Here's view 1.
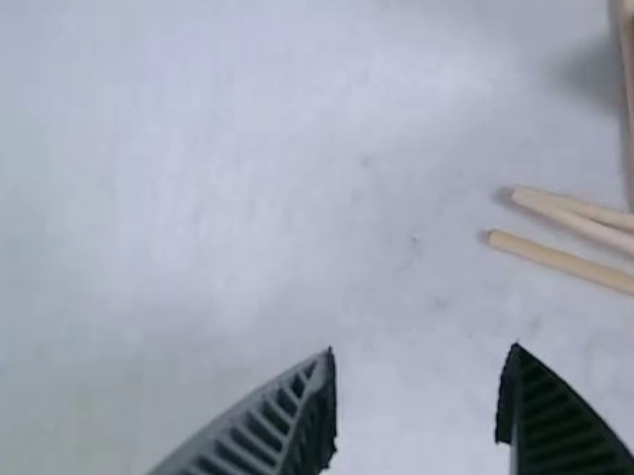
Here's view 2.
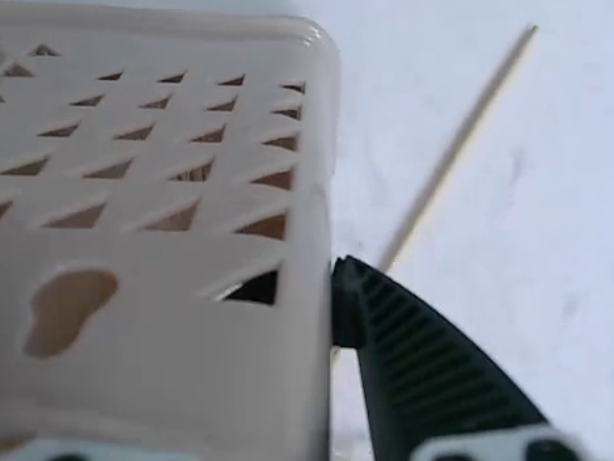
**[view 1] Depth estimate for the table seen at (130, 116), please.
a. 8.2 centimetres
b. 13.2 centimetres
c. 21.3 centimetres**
c

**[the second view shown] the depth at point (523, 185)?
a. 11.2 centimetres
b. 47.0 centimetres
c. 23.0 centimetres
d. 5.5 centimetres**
c

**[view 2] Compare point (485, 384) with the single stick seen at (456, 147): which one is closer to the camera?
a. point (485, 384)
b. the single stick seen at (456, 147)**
a

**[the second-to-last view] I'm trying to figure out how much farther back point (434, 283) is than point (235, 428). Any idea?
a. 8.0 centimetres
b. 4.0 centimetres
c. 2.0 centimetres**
a

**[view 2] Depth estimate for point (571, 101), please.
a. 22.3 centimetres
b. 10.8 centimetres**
a

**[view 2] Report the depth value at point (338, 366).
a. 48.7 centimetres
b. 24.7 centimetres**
b

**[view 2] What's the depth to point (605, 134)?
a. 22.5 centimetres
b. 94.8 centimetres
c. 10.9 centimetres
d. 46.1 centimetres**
a

